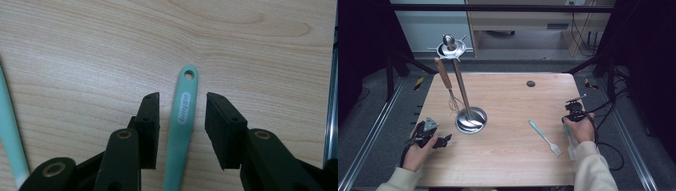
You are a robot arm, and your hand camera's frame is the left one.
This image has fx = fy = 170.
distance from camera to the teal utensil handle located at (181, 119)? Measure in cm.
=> approx. 13.0cm
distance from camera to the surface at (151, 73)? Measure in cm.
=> approx. 14.1cm
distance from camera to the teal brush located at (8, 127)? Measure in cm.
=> approx. 12.6cm
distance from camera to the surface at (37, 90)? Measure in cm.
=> approx. 13.7cm
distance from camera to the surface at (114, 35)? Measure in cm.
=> approx. 14.4cm
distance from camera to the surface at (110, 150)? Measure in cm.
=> approx. 6.0cm
